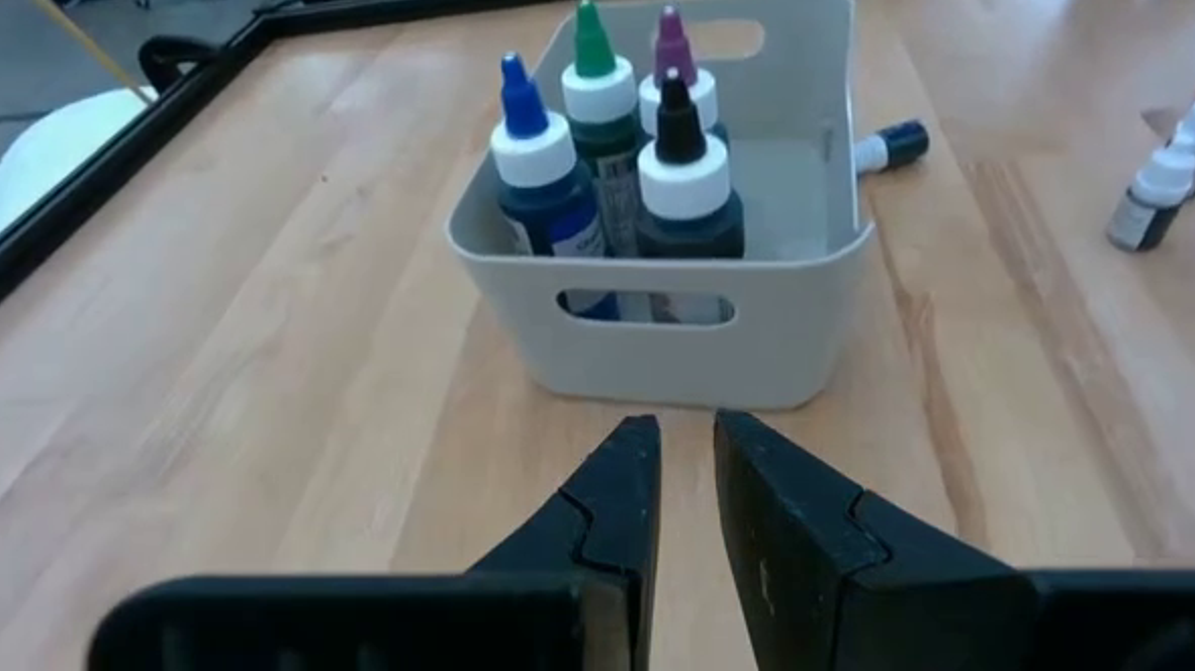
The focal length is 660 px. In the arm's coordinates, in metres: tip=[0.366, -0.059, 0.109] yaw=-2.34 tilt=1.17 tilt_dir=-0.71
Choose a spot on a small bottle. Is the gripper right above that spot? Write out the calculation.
Small bottle: pixel (1155, 195)
Spot straight below the gripper: (703, 669)
Error right in the picture: about 0.189 m
Error up in the picture: about 0.148 m
Picture right, in the arm's axes = (cos(yaw), sin(yaw)) = (cos(-2.34), sin(-2.34)) = (-0.696, -0.718)
Picture up, in the arm's axes = (-sin(yaw), cos(yaw)) = (0.718, -0.696)
Move = error right * picture right + error up * picture up = 0.189 * (-0.696, -0.718) + 0.148 * (0.718, -0.696) = (-0.025, -0.239) m
New position = tip + move = (0.366, -0.059) + (-0.025, -0.239) = (0.341, -0.298) m
Distance to move = sqrt((-0.025)^2 + (-0.239)^2) = 0.240 m
Lined up (within 0.02 m)? 0.240 >= 0.02, so no
